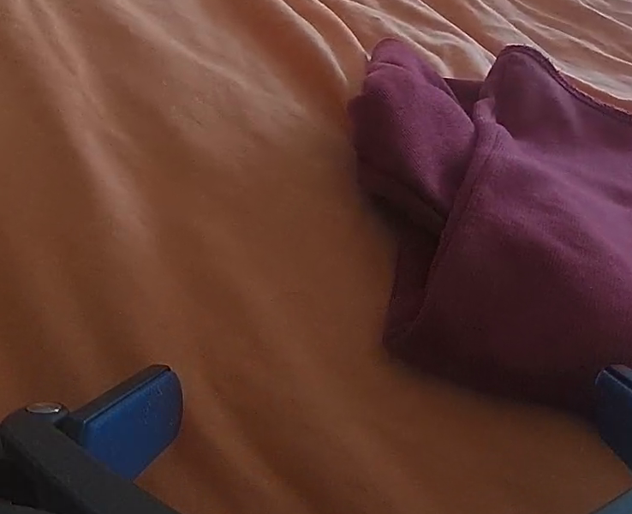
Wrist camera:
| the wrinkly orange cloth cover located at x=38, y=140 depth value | 18.5 cm |
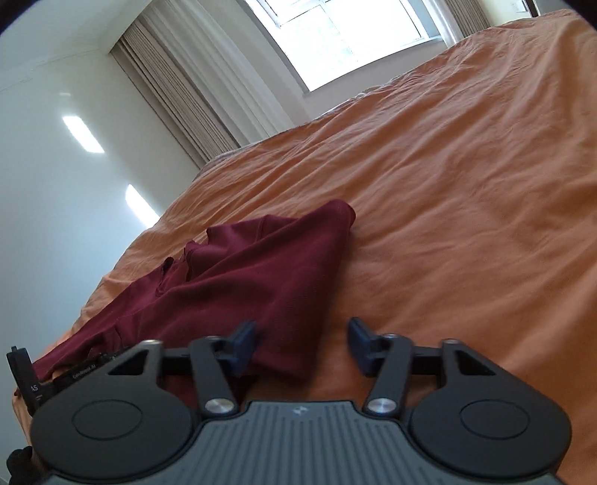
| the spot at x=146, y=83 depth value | 208.0 cm |
